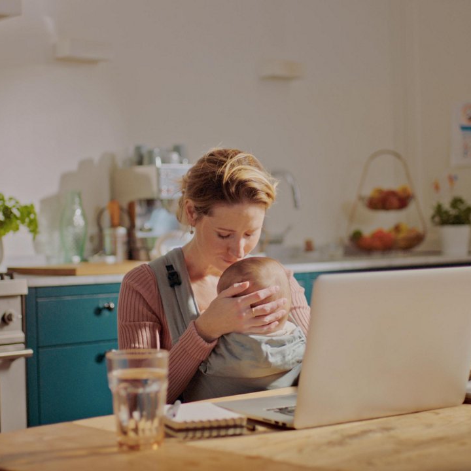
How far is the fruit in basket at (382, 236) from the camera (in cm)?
457.4
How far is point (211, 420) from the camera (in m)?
1.244
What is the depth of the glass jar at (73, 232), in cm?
366.2
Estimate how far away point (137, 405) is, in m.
1.143
